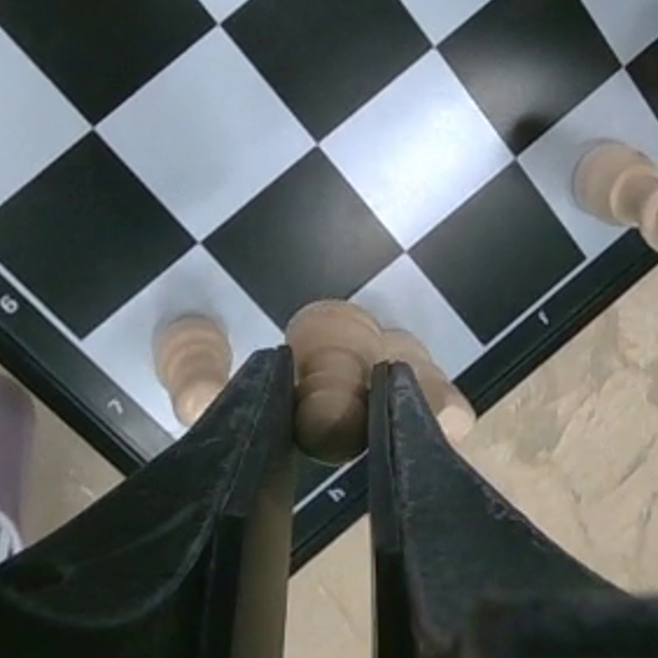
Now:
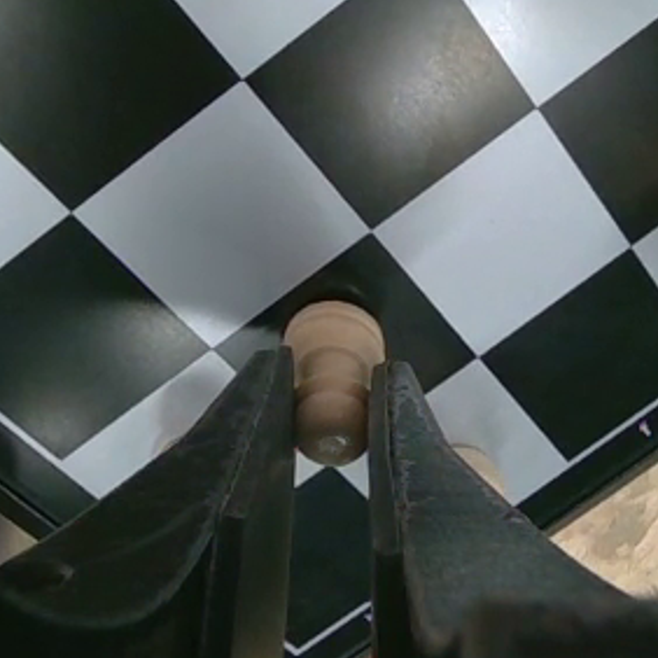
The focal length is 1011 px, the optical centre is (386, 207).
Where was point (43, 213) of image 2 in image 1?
[72, 129]
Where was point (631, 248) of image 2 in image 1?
[515, 160]
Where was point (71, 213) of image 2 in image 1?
[93, 128]
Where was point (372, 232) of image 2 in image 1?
[318, 145]
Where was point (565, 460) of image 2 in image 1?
[482, 345]
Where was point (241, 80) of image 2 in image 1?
[218, 24]
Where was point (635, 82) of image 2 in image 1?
[505, 28]
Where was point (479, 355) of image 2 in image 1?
[406, 250]
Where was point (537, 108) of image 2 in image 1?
[435, 47]
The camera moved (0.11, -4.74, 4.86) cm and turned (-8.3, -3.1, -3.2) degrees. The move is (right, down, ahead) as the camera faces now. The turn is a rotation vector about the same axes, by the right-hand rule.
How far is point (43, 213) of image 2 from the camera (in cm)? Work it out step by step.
In image 1: (72, 129)
Lens distortion: small
Corrected for the turn = (72, 129) rotated by (8.3, 3.1, 3.2) degrees = (134, -35)
Parallax in y = -35 - 213 = -248 px
Pixels from centre = -35 - 207 = -242 px
Depth = (focal length * move down - pixels from centre * move ahead) / parallax = (1011 * (-4.74) - (-242) * 4.86) / (-248) = (-4792.14 - (-1176.12)) / (-248) = -3616.02 / (-248) = 14.6 cm
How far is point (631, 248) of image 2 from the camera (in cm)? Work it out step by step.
In image 1: (515, 160)
Lens distortion: small
Corrected for the turn = (515, 160) rotated by (8.3, 3.1, 3.2) degrees = (580, 19)
Parallax in y = 19 - 248 = -229 px
Pixels from centre = 19 - 207 = -188 px
Depth = (focal length * move down - pixels from centre * move ahead) / parallax = (1011 * (-4.74) - (-188) * 4.86) / (-229) = (-4792.14 - (-913.68)) / (-229) = -3878.46 / (-229) = 16.9 cm
